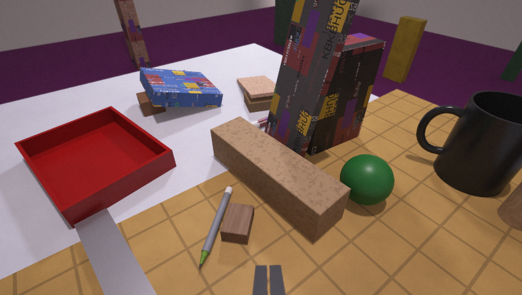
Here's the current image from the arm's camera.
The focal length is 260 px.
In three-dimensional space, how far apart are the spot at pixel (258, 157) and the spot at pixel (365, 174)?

4 inches

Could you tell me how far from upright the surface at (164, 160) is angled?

0°

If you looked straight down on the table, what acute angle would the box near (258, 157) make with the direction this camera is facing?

42°

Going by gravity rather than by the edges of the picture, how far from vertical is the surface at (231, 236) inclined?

1°

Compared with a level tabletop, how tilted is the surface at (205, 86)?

17°

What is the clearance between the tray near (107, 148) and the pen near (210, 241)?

3 inches

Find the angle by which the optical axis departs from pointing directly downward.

51°

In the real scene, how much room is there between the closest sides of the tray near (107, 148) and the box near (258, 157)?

2 inches

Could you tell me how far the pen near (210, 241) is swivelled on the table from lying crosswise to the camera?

79°

